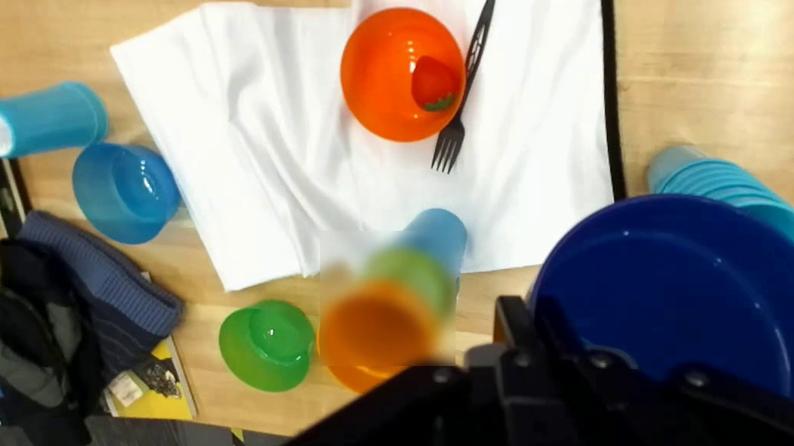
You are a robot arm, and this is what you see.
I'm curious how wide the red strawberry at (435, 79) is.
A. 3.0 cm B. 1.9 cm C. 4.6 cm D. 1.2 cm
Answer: C
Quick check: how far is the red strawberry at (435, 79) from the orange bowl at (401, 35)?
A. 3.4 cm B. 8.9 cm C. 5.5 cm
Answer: C
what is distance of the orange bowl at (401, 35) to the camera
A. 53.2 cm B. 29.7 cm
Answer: A
